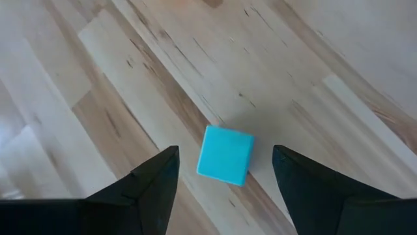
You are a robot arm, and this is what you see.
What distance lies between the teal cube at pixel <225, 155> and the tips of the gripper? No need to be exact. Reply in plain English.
Distance from the claw tips to the teal cube at pixel <225, 155> is estimated at 17 millimetres.
